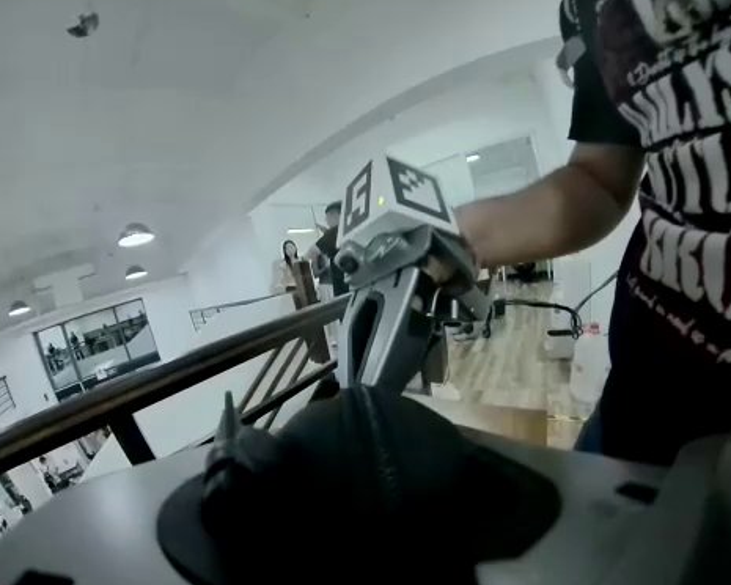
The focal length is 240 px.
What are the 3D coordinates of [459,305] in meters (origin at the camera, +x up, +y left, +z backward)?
(-0.011, -0.084, -0.203)

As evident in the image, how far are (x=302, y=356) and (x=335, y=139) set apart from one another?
217.5 centimetres

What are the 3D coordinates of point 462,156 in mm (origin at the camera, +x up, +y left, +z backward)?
(1931, -1374, -3020)

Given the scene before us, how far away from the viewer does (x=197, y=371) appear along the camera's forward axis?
475 millimetres

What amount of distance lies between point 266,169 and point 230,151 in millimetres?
836

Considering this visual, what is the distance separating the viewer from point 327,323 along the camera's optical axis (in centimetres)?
84.0

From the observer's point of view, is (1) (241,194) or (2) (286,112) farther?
(1) (241,194)

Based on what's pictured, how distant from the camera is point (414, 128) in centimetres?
307.6

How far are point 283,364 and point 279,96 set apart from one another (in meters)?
2.703

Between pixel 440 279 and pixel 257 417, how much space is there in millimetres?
677

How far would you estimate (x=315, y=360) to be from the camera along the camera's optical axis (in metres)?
2.655

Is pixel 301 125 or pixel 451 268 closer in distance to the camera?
pixel 451 268

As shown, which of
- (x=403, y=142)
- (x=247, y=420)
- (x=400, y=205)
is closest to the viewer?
(x=400, y=205)

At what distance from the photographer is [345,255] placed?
0.196 metres

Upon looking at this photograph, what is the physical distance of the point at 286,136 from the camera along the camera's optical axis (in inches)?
79.65

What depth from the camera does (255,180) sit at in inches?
97.58

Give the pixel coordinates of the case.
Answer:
(392, 516)

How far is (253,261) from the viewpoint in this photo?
11.331 ft
